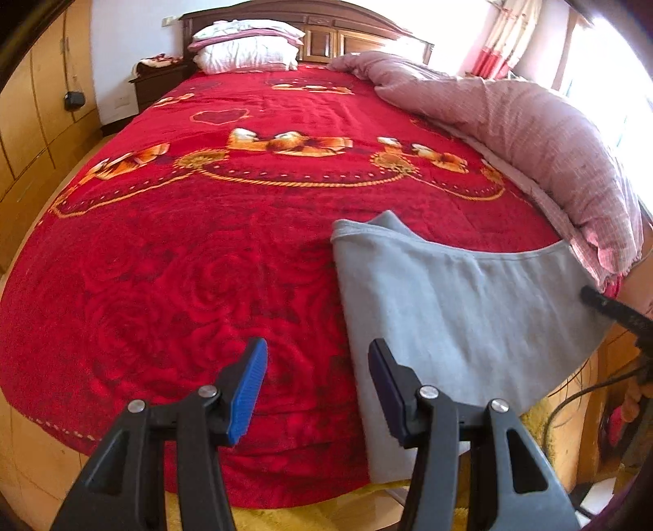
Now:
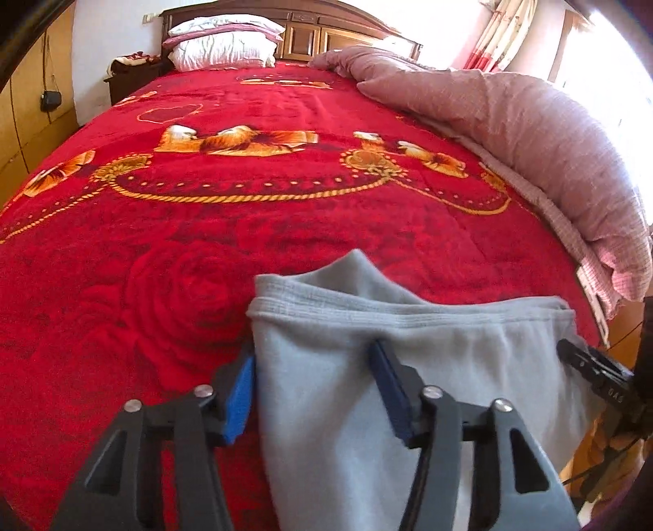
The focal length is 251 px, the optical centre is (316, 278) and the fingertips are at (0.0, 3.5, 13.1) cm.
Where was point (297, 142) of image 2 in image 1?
[338, 146]
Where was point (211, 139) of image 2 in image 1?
[274, 142]
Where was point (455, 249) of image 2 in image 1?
[450, 221]
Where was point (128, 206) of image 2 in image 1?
[224, 186]
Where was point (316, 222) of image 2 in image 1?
[361, 201]
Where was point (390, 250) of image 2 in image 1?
[406, 218]
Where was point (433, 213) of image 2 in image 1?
[436, 198]
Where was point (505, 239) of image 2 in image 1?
[494, 218]
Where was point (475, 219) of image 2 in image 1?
[470, 203]
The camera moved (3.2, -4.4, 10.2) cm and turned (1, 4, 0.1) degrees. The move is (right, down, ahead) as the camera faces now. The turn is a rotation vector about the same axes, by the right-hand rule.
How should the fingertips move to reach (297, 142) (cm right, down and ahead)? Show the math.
In image 1: (338, 146)
Lens distortion: too large to triangulate
Estimated depth: about 27.0 cm
Right of the camera: about -2.3 cm
Down from the camera: about -16.4 cm
Offset = (right, down, depth) - fingertips = (-2.3, -16.4, 27.0) - (0.0, 3.5, 13.1) = (-2.3, -19.9, 13.9) cm
Between the fingers? no
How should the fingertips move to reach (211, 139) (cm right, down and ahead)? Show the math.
In image 1: (274, 142)
Lens distortion: too large to triangulate
Estimated depth: about 24.9 cm
Right of the camera: about -12.7 cm
Down from the camera: about -16.7 cm
Offset = (right, down, depth) - fingertips = (-12.7, -16.7, 24.9) - (0.0, 3.5, 13.1) = (-12.7, -20.2, 11.8) cm
Between the fingers? no
